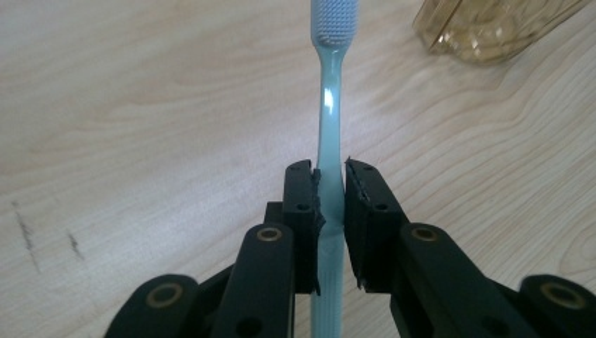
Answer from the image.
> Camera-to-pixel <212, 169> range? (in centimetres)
18.7
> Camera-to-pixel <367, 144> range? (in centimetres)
19.8
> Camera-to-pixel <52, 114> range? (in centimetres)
18.6
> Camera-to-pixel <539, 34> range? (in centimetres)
18.3
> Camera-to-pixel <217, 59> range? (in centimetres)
20.2
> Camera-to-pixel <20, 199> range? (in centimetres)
17.3
